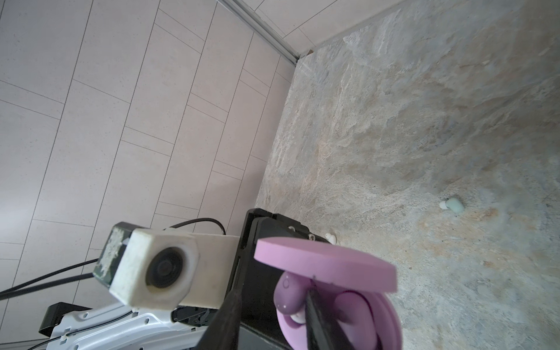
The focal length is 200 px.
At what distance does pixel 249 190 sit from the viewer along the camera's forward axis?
779 millimetres

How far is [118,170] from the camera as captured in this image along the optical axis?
549mm

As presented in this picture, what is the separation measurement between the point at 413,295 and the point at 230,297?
0.344 m

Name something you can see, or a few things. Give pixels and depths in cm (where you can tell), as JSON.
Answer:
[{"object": "lilac earbud", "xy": [289, 292]}, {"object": "mint earbud", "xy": [453, 204], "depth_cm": 28.6}]

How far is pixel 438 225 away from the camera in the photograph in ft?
0.985

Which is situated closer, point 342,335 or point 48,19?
point 342,335

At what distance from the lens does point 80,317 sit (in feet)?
1.029

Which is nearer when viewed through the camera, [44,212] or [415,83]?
[415,83]

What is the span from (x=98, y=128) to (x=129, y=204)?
0.205 m

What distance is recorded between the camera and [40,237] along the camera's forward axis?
488mm

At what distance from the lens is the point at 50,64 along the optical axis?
1.482 ft

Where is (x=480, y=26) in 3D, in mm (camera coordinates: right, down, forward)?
(339, -247, 318)

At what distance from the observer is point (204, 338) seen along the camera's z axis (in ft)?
0.214

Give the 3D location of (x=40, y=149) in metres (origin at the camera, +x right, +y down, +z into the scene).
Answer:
(-0.543, -0.091, 0.465)

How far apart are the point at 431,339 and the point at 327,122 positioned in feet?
1.487

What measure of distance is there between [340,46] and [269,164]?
1.281 feet

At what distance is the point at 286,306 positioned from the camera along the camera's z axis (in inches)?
3.54

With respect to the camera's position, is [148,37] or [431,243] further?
[148,37]
